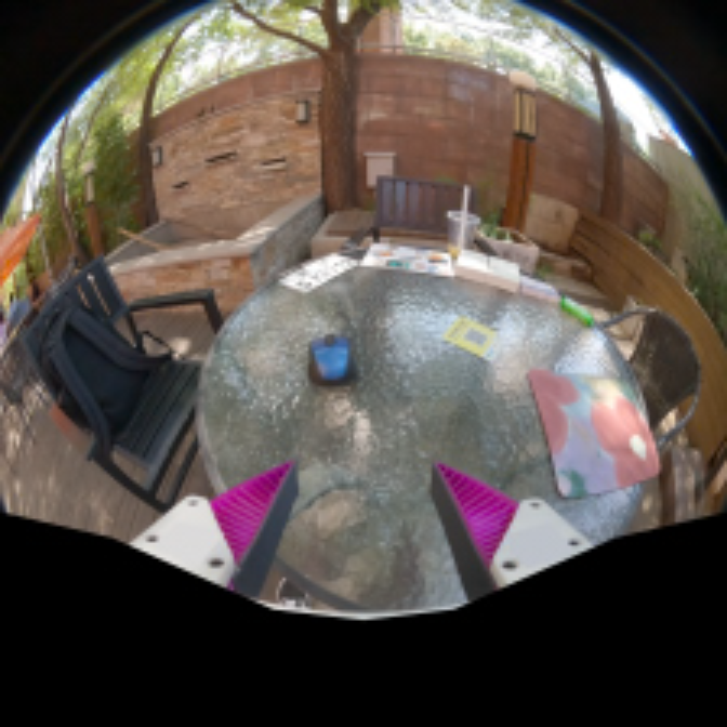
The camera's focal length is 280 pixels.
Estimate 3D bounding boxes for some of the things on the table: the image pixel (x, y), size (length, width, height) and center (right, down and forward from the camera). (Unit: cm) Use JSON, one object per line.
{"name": "blue computer mouse", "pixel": [329, 358], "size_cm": [6.1, 5.4, 3.4], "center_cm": [-4.0, -0.2, 36.4]}

